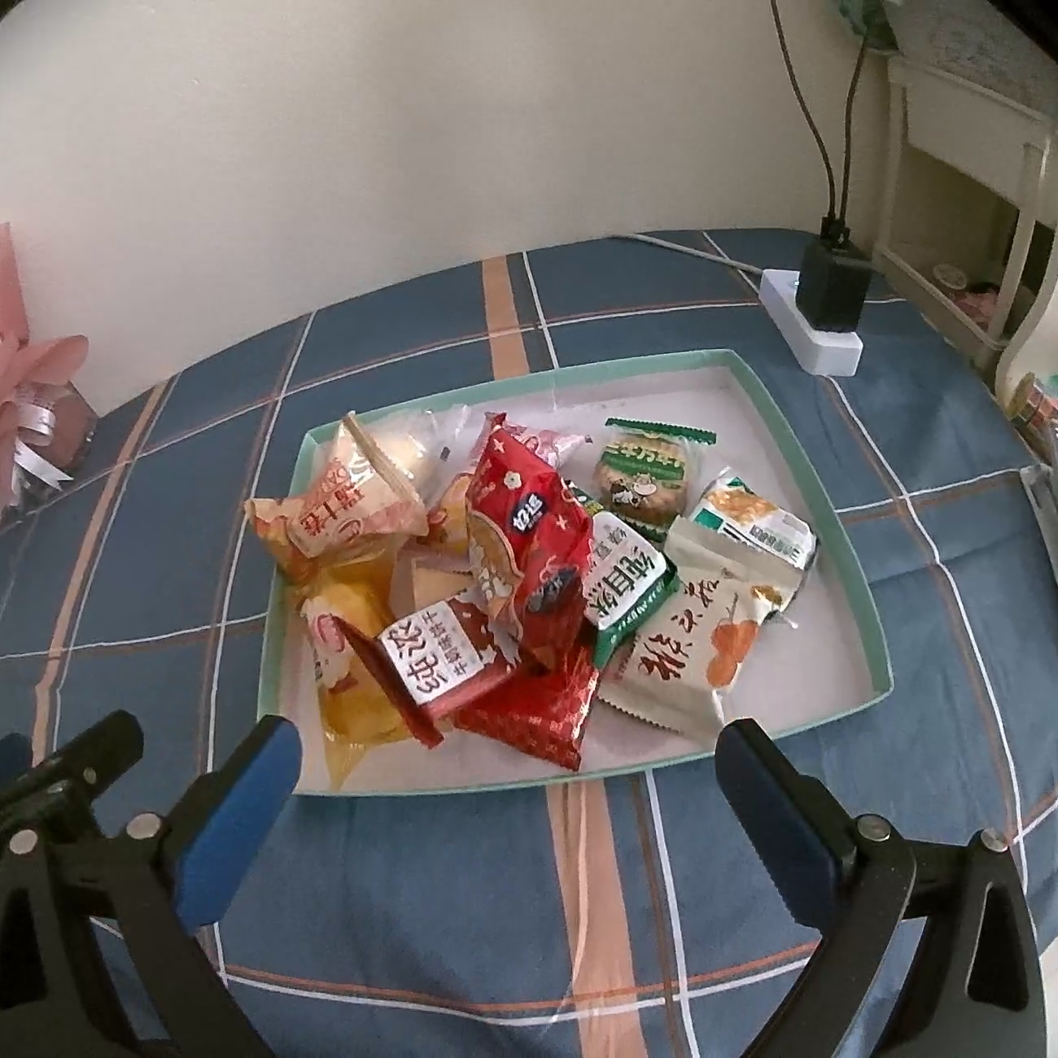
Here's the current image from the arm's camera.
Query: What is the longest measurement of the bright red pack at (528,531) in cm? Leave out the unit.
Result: 7.2
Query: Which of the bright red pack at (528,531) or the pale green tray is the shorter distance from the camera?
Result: bright red pack
